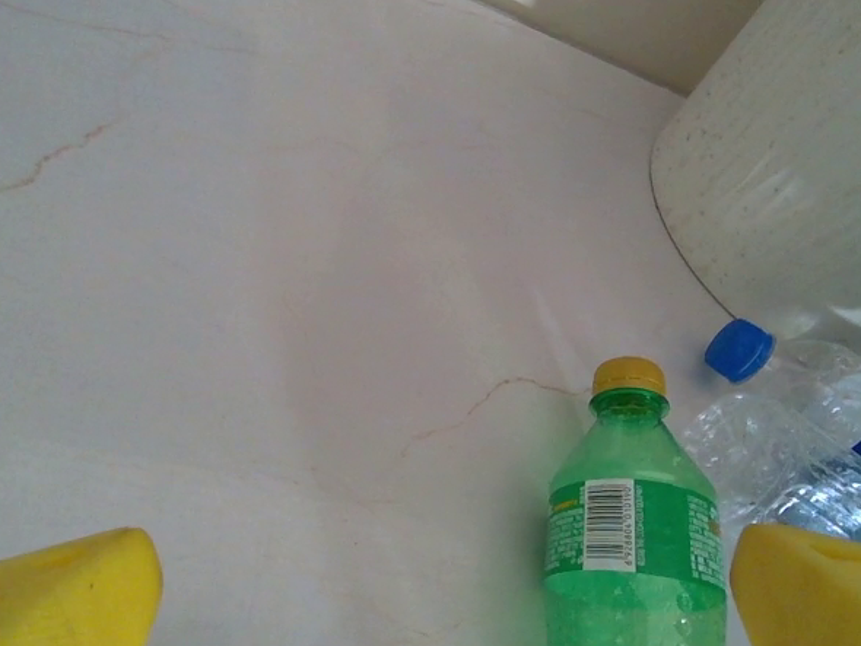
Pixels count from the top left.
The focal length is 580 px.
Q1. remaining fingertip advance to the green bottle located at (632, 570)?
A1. 5.9 centimeters

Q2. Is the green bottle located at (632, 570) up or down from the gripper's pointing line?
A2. down

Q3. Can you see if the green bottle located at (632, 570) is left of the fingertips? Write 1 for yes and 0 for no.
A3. 0

